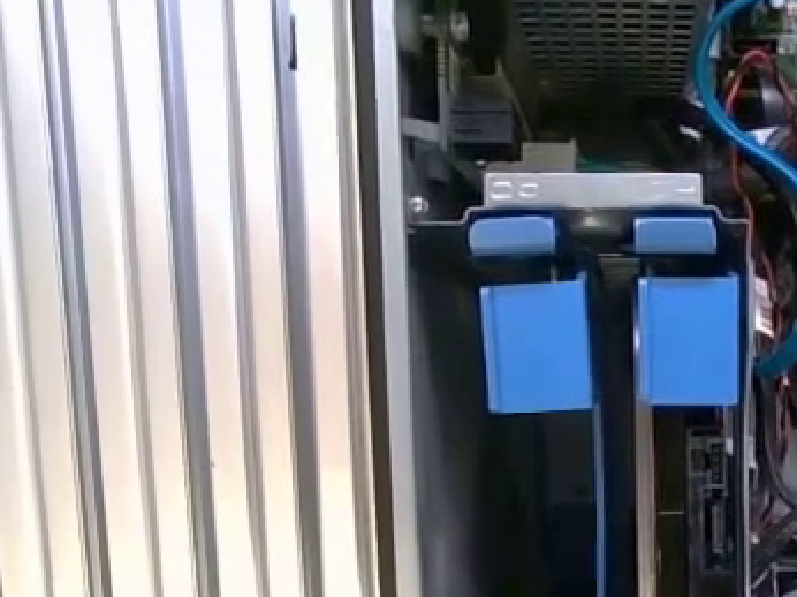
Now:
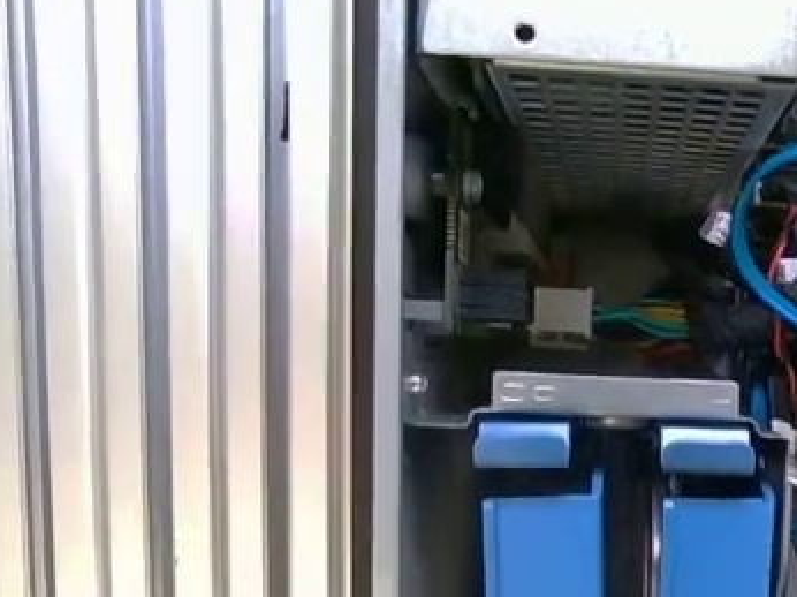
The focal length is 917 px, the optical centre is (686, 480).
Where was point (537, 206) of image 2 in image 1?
[524, 82]
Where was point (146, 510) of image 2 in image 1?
[184, 413]
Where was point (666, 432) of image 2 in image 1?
[639, 220]
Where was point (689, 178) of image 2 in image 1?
[659, 42]
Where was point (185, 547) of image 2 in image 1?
[221, 446]
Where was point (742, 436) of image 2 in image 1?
[706, 220]
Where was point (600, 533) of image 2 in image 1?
[586, 316]
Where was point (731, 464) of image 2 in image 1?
[696, 242]
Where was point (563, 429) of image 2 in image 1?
[548, 220]
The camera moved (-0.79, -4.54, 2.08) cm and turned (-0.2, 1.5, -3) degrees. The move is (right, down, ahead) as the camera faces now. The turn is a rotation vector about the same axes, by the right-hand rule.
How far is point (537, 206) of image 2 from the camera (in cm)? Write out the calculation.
In image 1: (524, 82)
Lens distortion: small
Corrected for the turn = (524, 82) rotated by (0.2, -1.5, 3) degrees = (520, 68)
Parallax in y = 68 - 206 = -138 px
Pixels from centre = 68 - 480 = -412 px
Depth = (focal length * move down - pixels from centre * move ahead) / parallax = (917 * (-4.54) - (-412) * 2.08) / (-138) = (-4163.18 - (-856.96)) / (-138) = -3306.22 / (-138) = 24.0 cm
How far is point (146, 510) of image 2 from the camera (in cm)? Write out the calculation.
In image 1: (184, 413)
Lens distortion: small
Corrected for the turn = (184, 413) rotated by (0.2, -1.5, 3) degrees = (157, 382)
Parallax in y = 382 - 510 = -128 px
Pixels from centre = 382 - 480 = -98 px
Depth = (focal length * move down - pixels from centre * move ahead) / parallax = (917 * (-4.54) - (-98) * 2.08) / (-128) = (-4163.18 - (-203.84)) / (-128) = -3959.34 / (-128) = 30.9 cm
